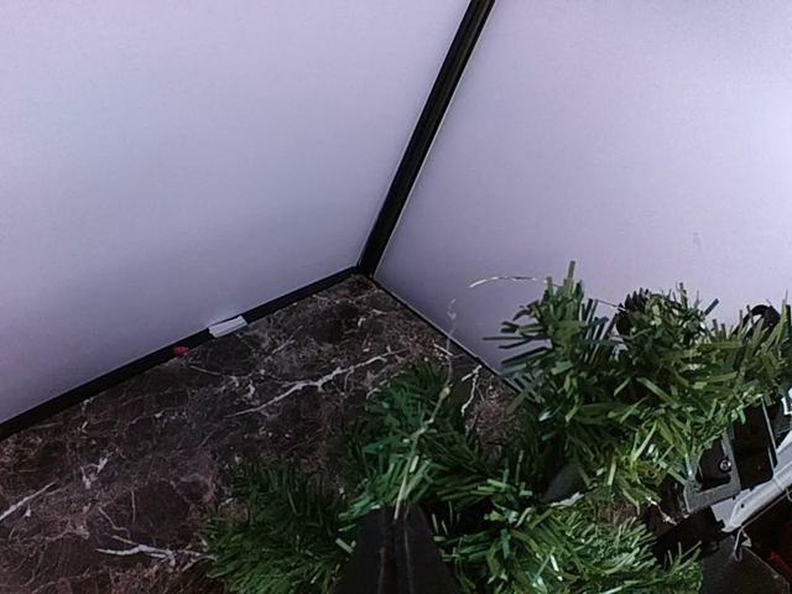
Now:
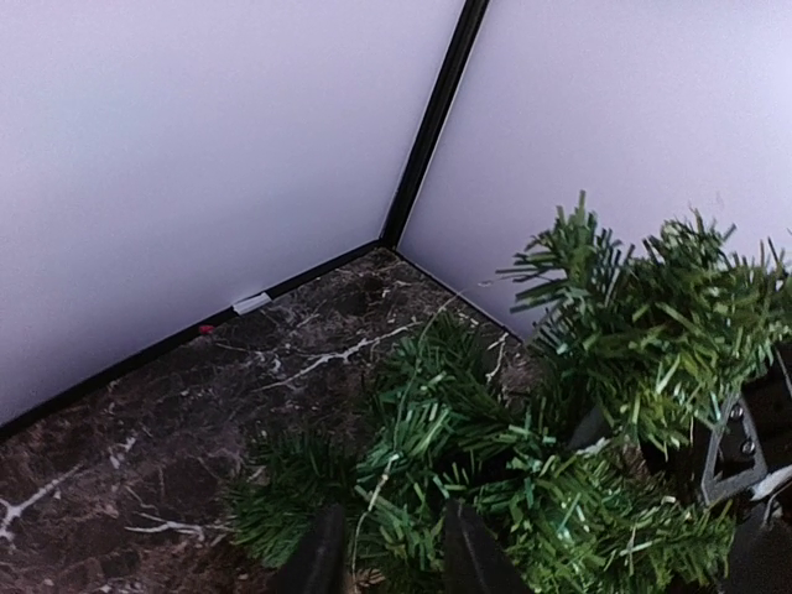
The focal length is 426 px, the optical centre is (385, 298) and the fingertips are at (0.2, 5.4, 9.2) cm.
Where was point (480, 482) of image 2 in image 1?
[459, 533]
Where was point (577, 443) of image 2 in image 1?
[552, 496]
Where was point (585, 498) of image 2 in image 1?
[560, 550]
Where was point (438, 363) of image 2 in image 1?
[420, 414]
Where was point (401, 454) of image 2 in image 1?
[382, 504]
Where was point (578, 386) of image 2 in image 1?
[555, 442]
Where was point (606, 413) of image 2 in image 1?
[582, 472]
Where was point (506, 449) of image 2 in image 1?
[484, 500]
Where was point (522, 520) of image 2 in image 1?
[499, 570]
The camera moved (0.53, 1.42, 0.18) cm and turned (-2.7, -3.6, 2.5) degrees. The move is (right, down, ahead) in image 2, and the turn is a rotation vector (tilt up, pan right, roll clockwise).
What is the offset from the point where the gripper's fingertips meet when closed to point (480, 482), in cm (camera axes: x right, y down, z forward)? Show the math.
Same point in image 1: (459, 533)
Lens distortion: too large to triangulate
Estimated depth ≈ 14.0 cm
Right of the camera ≈ 3.4 cm
Down from the camera ≈ 6.6 cm
From the fingertips = (right, down, depth) - fingertips = (3.4, 6.6, 14.0) - (0.2, 5.4, 9.2) = (3.2, 1.2, 4.8) cm
Between the fingers? no
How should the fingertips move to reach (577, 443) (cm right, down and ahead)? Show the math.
Same point in image 1: (552, 496)
Lens distortion: too large to triangulate
Estimated depth ≈ 14.1 cm
Right of the camera ≈ 7.1 cm
Down from the camera ≈ 5.4 cm
From the fingertips = (right, down, depth) - fingertips = (7.1, 5.4, 14.1) - (0.2, 5.4, 9.2) = (6.9, 0.0, 4.9) cm
Between the fingers? no
